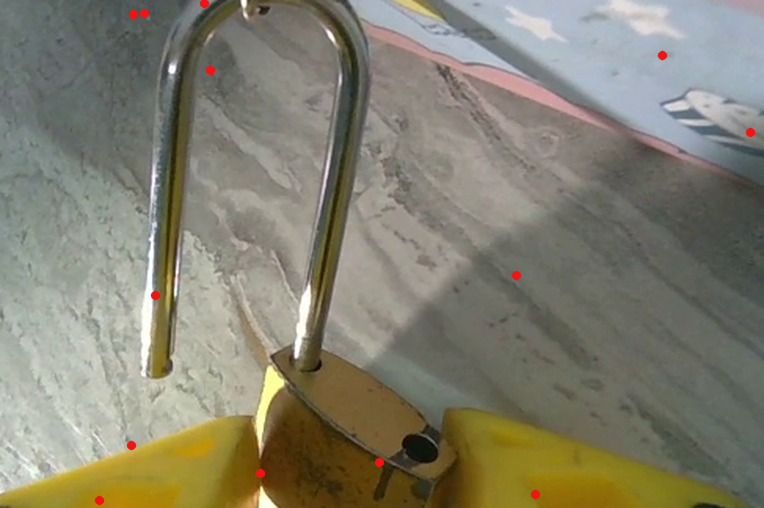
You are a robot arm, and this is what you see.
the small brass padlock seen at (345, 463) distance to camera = 8 centimeters.
